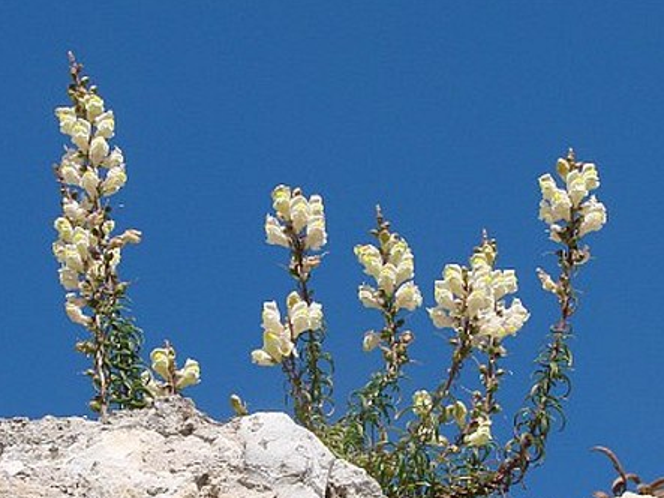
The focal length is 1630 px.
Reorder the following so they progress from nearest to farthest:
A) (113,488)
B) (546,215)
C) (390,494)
(113,488), (390,494), (546,215)

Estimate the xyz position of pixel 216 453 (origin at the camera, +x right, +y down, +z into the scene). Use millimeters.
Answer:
(-353, 625, 4979)

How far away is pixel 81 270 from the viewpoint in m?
7.33

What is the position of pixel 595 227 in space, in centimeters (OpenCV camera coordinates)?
(114, -9, 703)

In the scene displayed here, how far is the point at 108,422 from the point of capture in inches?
206

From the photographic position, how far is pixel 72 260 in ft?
23.8

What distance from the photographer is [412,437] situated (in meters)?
6.13

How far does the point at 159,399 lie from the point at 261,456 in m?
0.59

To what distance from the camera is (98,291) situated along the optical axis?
730 centimetres

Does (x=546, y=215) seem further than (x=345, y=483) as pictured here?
Yes

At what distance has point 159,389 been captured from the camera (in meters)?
7.13

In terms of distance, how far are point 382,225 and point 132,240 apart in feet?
4.26

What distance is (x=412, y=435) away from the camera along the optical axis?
6131 millimetres

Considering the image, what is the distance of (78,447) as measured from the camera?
5.08m

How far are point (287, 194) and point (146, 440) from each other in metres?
1.88

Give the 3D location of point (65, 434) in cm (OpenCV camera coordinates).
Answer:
(-85, 59, 518)

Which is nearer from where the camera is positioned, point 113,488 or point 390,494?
point 113,488

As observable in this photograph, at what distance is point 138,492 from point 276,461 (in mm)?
433

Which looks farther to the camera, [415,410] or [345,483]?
[415,410]

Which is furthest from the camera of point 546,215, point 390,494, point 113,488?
point 546,215

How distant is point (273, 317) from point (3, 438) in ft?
5.49

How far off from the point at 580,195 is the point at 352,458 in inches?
66.9

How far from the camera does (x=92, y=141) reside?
745 centimetres
